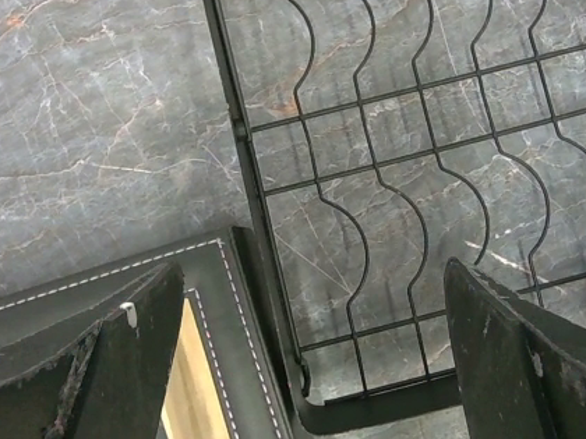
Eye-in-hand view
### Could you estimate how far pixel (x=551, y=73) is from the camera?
32.8 centimeters

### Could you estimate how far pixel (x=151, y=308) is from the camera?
12.4 centimeters

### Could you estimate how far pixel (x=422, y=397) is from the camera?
31.3 centimeters

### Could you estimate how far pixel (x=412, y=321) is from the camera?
32.5 centimeters

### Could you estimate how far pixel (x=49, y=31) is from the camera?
34.5 centimeters

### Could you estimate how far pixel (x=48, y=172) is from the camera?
34.1 centimeters

